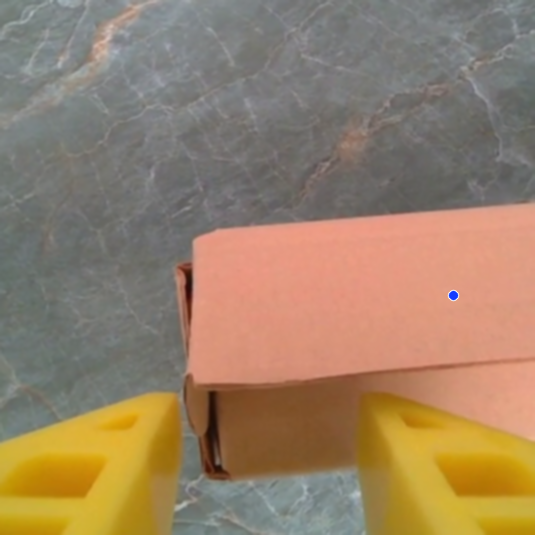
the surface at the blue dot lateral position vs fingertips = right 31 millimetres
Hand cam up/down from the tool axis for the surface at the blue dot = up
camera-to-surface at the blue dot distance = 94 millimetres
